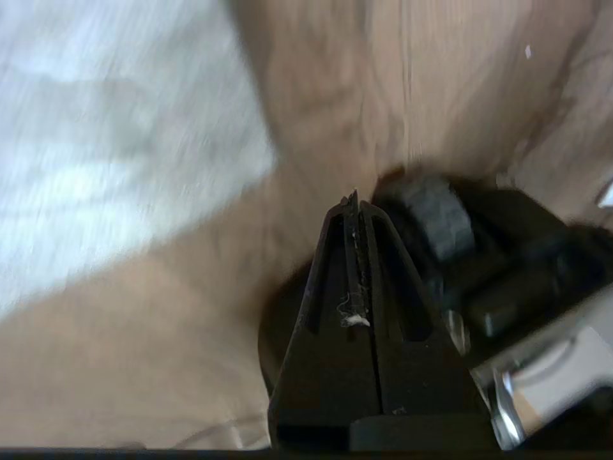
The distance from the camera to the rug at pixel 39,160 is 11.4 inches.
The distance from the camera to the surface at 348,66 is 14.9 inches.
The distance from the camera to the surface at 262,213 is 18.4 inches.
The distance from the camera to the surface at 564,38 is 20.2 inches.
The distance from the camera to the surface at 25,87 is 10.0 inches.
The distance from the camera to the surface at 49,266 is 14.3 inches.
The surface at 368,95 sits 16.5 inches from the camera.
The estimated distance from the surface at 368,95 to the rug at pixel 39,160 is 11.5 inches.
